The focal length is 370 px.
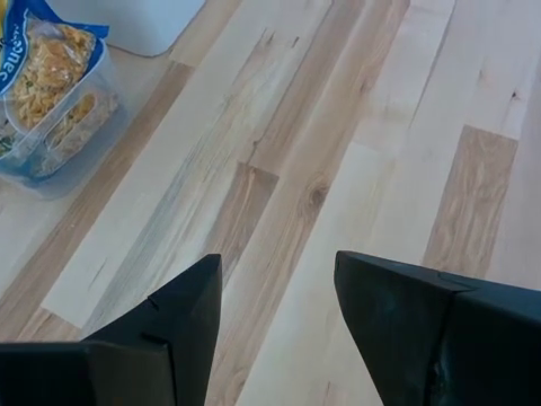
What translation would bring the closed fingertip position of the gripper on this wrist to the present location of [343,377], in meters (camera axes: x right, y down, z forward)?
(0.049, 0.102, 0.148)

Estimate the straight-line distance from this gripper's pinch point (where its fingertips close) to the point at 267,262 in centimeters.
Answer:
18.3

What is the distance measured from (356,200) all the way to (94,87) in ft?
0.766

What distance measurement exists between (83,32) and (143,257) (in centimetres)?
18.3

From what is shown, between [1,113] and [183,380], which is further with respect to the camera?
[1,113]

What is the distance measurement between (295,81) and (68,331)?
0.299 metres

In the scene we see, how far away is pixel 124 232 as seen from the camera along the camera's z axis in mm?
299

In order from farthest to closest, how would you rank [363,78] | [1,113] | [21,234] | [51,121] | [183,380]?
[363,78] → [21,234] → [51,121] → [1,113] → [183,380]

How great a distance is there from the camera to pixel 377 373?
0.083 metres

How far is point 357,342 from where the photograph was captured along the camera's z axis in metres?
0.092

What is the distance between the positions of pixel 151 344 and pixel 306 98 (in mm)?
327

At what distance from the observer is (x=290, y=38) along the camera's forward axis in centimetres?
38.7

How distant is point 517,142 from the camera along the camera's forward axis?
0.336m

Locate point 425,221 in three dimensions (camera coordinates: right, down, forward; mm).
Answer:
(125, 15, 306)

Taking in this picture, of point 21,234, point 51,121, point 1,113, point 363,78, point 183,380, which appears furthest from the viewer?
point 363,78

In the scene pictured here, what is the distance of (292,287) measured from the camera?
11.14 inches

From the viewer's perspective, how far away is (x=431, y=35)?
387 mm

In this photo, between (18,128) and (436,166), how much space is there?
0.332 meters

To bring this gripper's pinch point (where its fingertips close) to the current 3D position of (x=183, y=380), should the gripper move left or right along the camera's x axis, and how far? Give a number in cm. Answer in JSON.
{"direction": "left", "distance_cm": 1.8}

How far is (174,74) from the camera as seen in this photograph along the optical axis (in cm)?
36.7

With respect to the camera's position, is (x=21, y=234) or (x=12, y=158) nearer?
(x=12, y=158)

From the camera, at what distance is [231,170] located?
0.324 metres

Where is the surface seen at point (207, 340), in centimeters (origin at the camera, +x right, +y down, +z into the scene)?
(-1.5, 3.3, 8.6)

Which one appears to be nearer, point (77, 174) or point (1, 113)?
point (1, 113)

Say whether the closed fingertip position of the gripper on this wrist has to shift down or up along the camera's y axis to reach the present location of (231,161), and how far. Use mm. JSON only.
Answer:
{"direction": "up", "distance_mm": 57}

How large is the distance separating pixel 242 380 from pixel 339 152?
0.666 ft

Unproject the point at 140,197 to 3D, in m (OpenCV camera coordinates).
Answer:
(-0.114, -0.004, 0.312)
